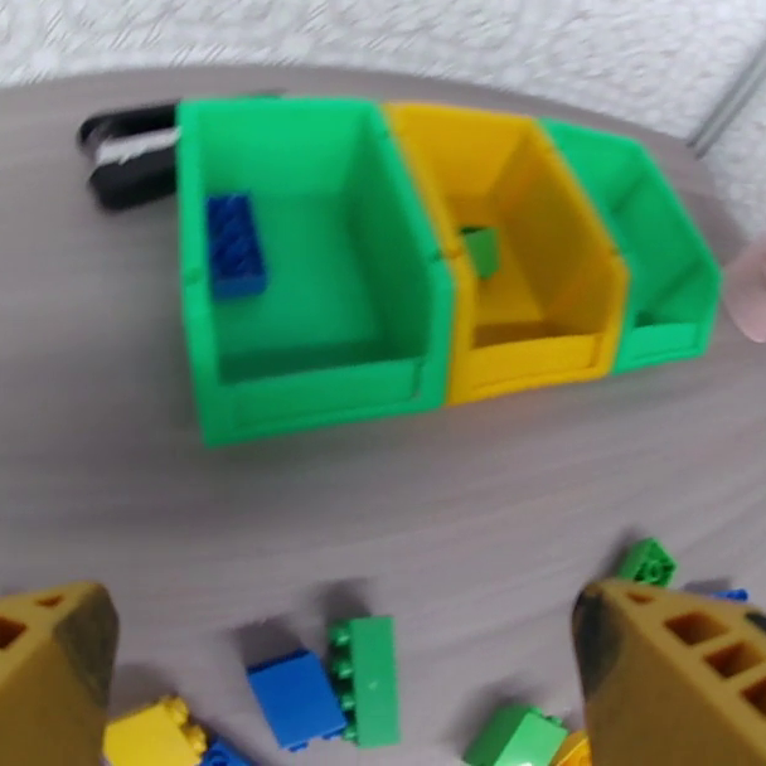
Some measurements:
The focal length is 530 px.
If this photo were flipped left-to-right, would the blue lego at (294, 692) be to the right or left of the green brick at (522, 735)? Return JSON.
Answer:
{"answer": "right"}
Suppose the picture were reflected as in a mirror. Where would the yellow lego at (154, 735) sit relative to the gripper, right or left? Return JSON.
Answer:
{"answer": "right"}
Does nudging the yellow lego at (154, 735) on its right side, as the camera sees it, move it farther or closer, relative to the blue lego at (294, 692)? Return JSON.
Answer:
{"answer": "farther"}
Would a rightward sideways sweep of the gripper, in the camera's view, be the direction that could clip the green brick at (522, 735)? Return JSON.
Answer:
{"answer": "yes"}
